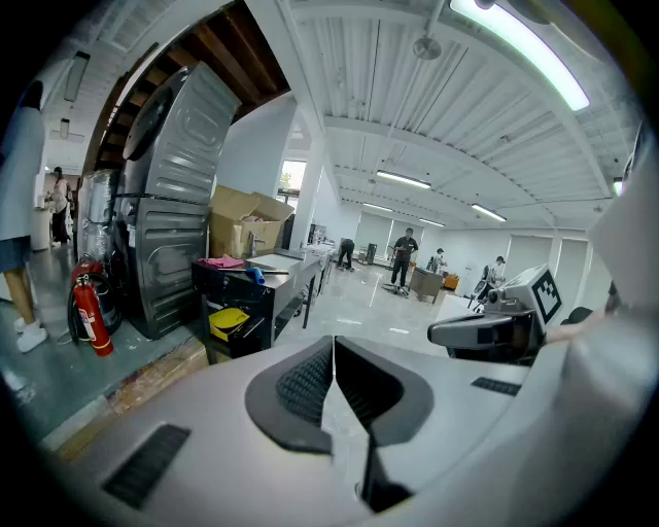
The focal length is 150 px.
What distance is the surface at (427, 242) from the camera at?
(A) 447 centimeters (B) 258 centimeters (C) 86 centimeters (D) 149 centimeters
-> A
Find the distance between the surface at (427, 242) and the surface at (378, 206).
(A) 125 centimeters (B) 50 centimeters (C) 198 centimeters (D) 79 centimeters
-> C
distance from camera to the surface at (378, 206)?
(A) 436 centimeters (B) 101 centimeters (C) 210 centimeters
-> A
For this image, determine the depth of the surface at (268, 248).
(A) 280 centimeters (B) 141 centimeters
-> B
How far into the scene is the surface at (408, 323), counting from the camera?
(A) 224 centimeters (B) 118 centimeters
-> A
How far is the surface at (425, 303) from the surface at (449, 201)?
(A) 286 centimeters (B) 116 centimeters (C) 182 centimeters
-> A
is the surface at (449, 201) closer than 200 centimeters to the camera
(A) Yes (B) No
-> B
